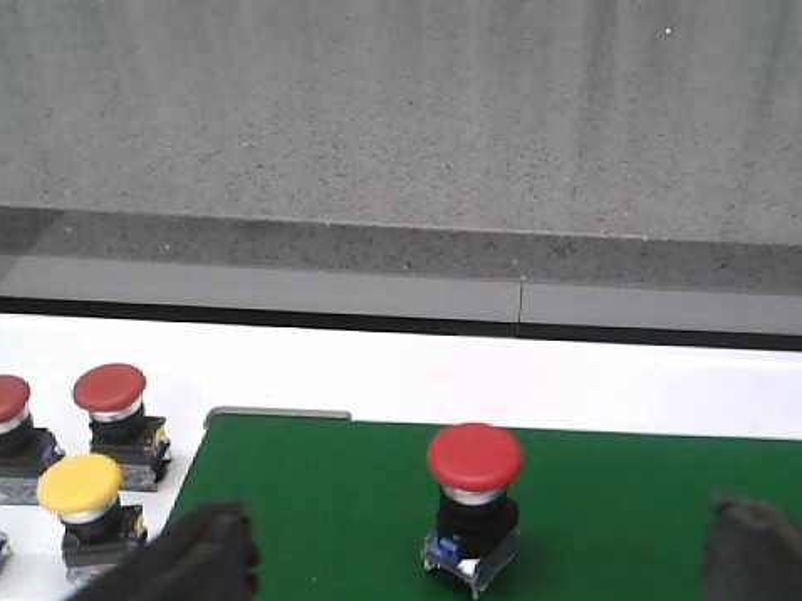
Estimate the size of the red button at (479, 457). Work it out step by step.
Real size ≈ 3.9 cm
Opposite edges: (428, 457), (522, 457)
Size in the image = 522 − 428 = 94 px
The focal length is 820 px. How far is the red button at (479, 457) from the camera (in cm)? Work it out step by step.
Distance = focal length × real size ÷ size in the image = 820 × 3.9 ÷ 94 = 34.0 cm
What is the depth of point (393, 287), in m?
0.601
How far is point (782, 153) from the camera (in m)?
0.660
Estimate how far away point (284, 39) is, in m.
0.825
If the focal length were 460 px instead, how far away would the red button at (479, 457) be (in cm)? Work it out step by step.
Distance = focal length × real size ÷ size in the image = 460 × 3.9 ÷ 94 = 19.1 cm
